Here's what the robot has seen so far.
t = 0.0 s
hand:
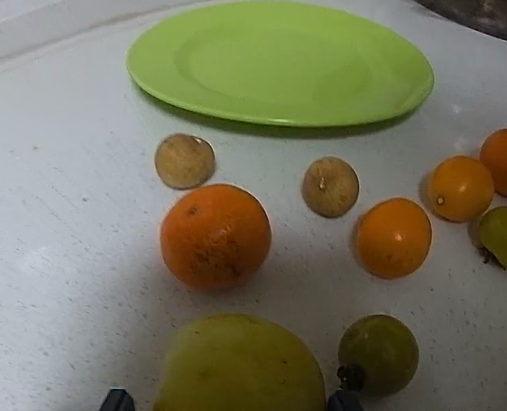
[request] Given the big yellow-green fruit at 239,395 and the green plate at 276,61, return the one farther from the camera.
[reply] The green plate.
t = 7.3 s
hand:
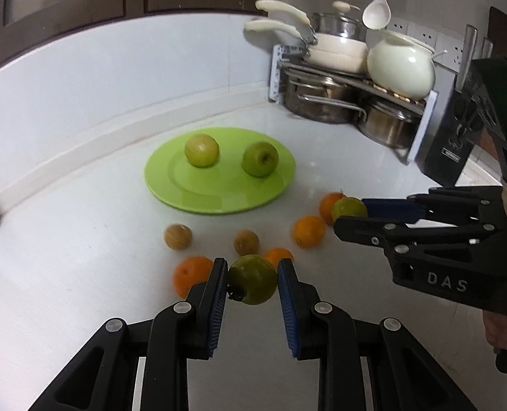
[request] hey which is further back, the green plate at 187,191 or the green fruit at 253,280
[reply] The green plate.
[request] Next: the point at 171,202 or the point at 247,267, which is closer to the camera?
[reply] The point at 247,267.
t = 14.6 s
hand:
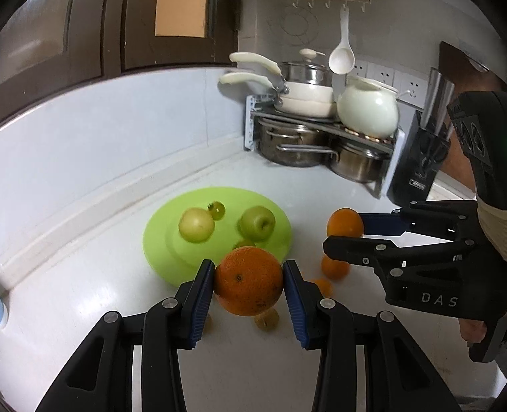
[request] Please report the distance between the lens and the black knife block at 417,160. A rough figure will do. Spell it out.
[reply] Thirty-four centimetres.
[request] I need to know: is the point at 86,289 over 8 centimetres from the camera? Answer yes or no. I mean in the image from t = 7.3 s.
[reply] Yes.
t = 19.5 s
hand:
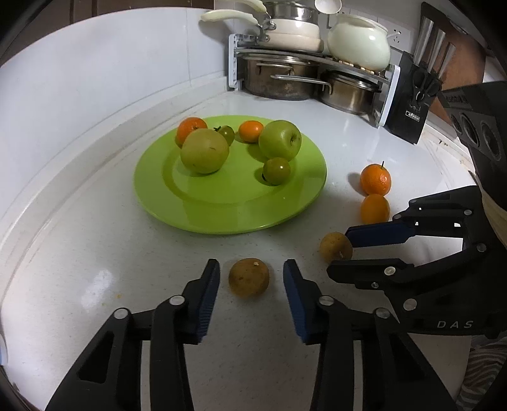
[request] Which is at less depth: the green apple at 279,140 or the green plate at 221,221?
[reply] The green plate.
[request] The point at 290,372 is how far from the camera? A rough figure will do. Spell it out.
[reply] Ten centimetres.
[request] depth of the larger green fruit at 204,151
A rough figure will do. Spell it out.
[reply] Eighteen centimetres.
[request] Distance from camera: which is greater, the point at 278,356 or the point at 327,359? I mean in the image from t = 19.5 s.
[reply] The point at 278,356.
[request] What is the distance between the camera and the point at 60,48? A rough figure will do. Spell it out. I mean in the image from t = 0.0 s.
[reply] Thirty-seven centimetres.
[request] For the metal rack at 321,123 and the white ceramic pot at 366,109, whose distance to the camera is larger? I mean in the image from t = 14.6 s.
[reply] The metal rack.
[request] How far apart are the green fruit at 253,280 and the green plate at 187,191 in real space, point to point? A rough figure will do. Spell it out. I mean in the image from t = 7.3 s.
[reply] Twenty-one centimetres.
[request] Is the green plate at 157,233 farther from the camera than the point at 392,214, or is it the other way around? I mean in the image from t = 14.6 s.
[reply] The green plate at 157,233.
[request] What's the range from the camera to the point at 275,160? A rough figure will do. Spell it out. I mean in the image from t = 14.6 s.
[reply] Fifty-four centimetres.
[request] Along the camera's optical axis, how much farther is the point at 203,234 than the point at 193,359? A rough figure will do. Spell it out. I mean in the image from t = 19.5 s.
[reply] Seven centimetres.
